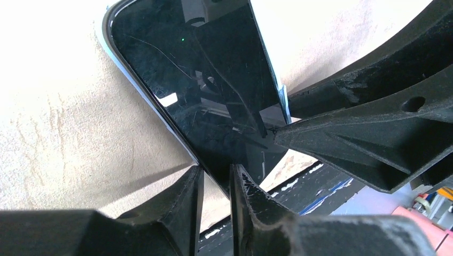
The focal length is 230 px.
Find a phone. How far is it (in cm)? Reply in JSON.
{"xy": [183, 45], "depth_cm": 10.5}
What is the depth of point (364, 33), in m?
0.207
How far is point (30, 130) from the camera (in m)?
0.098
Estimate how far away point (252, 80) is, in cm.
13.6
